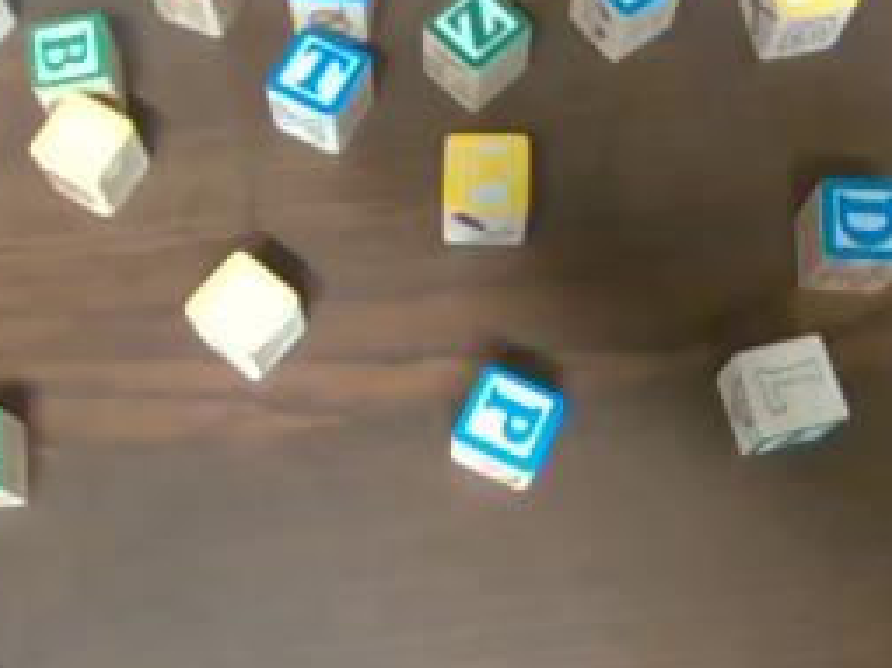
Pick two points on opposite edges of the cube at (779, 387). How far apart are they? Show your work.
Physical span ≈ 3.3 cm
Endpoints: (766, 348), (797, 441)
Span in the image = √((797 - 766)² + (441 - 348)²) = 98 px
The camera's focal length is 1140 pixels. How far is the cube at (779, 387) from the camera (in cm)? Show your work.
Depth = focal length · physical span / span in the image = 1140 · 3.3 / 98 = 38.4 cm
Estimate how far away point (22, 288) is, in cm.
44.5
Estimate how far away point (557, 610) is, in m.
0.395
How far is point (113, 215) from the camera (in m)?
0.450
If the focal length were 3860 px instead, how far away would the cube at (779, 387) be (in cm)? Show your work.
Depth = focal length · physical span / span in the image = 3860 · 3.3 / 98 = 130.0 cm
